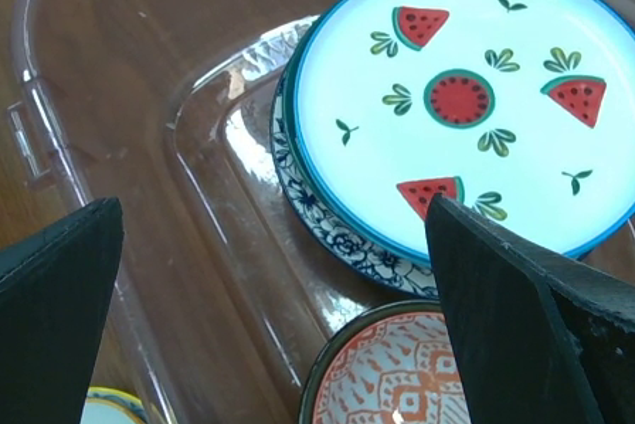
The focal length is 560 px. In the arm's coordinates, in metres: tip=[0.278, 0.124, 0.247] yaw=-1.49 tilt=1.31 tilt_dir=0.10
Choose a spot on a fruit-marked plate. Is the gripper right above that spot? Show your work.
Fruit-marked plate: at (479, 82)
Where the gripper would land: (312, 320)
Gap right in the image: about 0.109 m
Gap up in the image: about 0.127 m
Image right, in the arm's axes = (cos(yaw), sin(yaw)) = (cos(-1.49), sin(-1.49)) = (0.081, -0.997)
Image up, in the arm's axes = (-sin(yaw), cos(yaw)) = (0.997, 0.081)
Move = gap right * image right + gap up * image up = 0.109 * (0.081, -0.997) + 0.127 * (0.997, 0.081) = (0.135, -0.098) m
Target = tip + move = (0.278, 0.124) + (0.135, -0.098) = (0.413, 0.026) m
Distance to move = sqrt(0.135^2 + (-0.098)^2) = 0.167 m
Lined up (within 0.02 m)? 0.167 >= 0.02, so no
